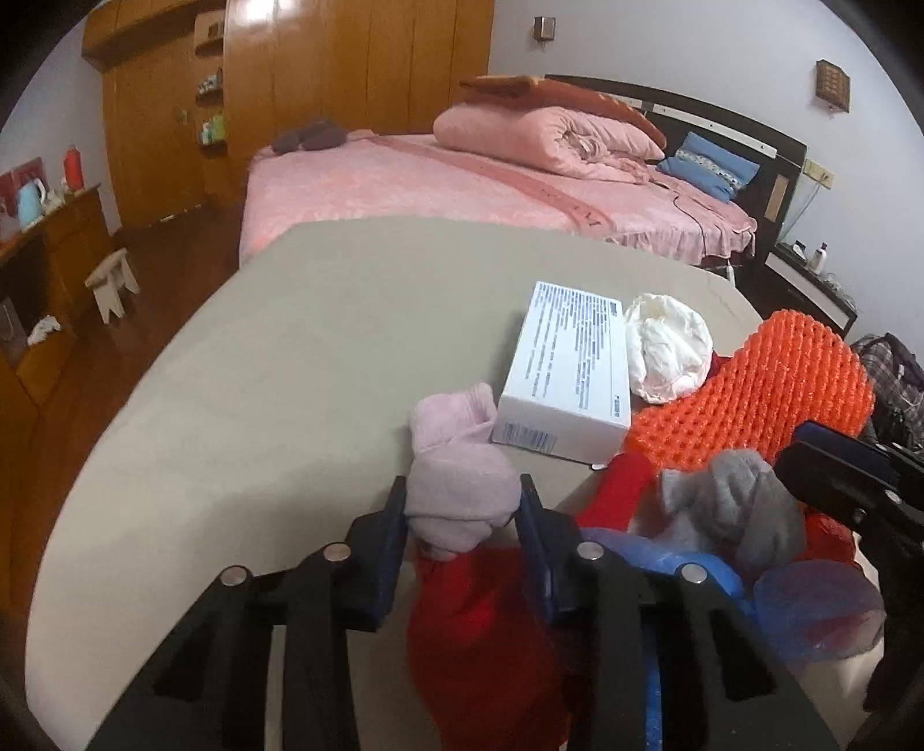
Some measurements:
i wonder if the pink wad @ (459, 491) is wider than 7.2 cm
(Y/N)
N.
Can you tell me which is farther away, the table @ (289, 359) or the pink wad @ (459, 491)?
table
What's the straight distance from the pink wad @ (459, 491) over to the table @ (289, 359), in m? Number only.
0.142
